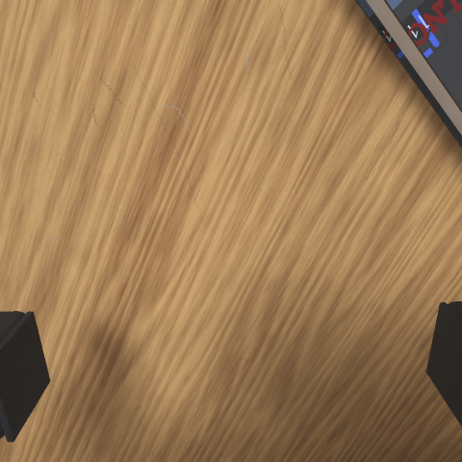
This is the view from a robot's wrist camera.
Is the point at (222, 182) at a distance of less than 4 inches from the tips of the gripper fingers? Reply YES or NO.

YES.

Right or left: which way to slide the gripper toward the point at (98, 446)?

Left!

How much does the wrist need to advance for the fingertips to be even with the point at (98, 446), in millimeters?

Estimated 32 millimeters.

